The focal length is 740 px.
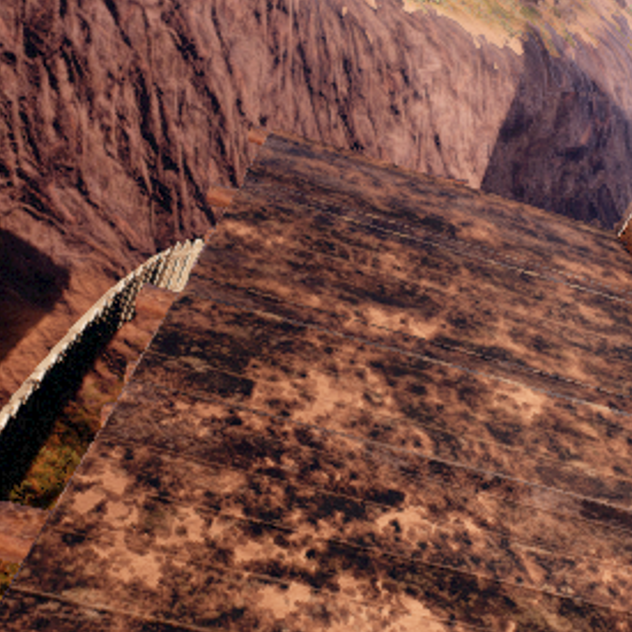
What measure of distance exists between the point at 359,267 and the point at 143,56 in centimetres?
803

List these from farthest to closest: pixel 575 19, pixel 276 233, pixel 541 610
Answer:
1. pixel 575 19
2. pixel 276 233
3. pixel 541 610

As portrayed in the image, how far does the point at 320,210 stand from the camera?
6901 mm

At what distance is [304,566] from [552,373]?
2.78 m

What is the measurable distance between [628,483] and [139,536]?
9.72 feet

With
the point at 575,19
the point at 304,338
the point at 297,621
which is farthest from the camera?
the point at 575,19

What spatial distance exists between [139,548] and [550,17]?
24.5 m

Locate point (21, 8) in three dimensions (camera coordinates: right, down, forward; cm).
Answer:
(-448, -478, 1128)

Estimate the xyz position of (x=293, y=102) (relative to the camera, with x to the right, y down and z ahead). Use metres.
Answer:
(-0.43, -4.32, 14.40)

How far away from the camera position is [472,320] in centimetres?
587

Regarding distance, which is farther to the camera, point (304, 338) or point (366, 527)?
point (304, 338)

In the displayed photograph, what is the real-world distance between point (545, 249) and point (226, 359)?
4.34 m

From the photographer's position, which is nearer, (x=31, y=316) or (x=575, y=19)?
(x=31, y=316)

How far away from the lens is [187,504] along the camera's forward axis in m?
3.66

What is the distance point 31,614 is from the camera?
10.1 ft

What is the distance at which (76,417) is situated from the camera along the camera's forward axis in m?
9.10

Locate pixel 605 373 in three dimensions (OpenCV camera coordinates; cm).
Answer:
(231, 44, 573)

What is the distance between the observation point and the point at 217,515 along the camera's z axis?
3.65 metres

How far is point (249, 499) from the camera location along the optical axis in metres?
3.78

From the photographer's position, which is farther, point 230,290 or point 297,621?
point 230,290

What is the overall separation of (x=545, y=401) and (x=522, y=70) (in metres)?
16.3

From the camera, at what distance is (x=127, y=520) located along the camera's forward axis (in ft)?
11.5

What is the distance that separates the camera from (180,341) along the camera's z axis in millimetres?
4685
